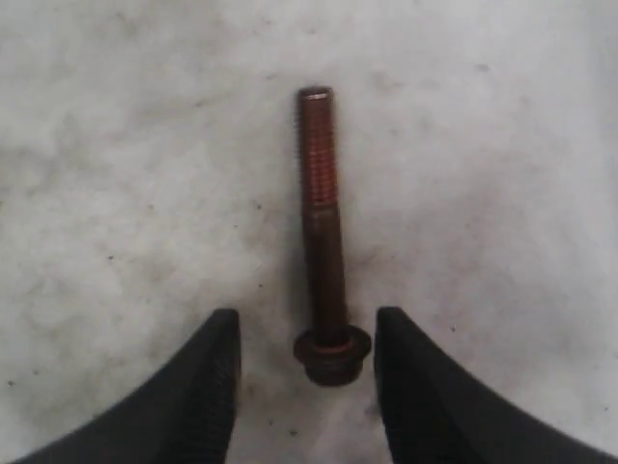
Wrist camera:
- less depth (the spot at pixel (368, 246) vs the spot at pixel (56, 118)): spot at pixel (56, 118)
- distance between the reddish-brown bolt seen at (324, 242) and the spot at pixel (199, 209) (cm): 3.2
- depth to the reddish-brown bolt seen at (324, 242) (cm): 11.8
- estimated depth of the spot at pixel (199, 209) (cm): 11.8
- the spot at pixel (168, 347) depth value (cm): 12.7
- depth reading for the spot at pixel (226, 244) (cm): 12.2
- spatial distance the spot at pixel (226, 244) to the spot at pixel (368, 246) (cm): 3.8
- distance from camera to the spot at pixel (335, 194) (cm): 11.8
